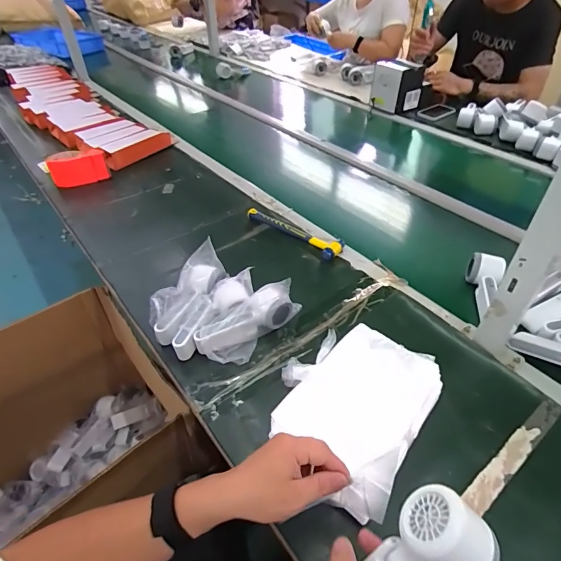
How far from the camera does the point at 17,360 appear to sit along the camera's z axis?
887mm

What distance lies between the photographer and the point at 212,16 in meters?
2.01

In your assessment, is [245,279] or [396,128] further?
[396,128]

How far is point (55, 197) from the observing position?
39.52 inches

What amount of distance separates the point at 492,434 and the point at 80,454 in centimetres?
97.0

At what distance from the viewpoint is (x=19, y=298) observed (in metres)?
1.84

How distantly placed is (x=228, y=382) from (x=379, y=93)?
1.23 meters

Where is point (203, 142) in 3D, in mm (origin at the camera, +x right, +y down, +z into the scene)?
(-394, -705, 1984)

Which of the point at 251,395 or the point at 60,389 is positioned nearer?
the point at 251,395

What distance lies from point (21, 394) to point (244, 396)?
0.70 metres

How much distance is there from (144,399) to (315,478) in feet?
2.73

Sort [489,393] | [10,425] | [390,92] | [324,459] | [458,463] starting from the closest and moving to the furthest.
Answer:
[324,459]
[458,463]
[489,393]
[10,425]
[390,92]

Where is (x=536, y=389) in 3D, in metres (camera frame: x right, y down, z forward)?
(0.372, 0.159, 0.558)

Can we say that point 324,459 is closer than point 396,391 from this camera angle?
Yes

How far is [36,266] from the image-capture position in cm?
191.9

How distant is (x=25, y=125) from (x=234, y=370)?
1321mm

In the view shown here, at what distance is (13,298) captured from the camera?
183.7 centimetres

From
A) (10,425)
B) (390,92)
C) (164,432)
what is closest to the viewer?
(164,432)

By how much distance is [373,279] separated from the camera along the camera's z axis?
745mm

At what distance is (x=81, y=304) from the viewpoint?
0.90 m

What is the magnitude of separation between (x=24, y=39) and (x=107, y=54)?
40.3 centimetres

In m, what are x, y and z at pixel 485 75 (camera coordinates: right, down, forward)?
(0.823, -0.819, 1.552)

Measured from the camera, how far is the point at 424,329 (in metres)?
0.63
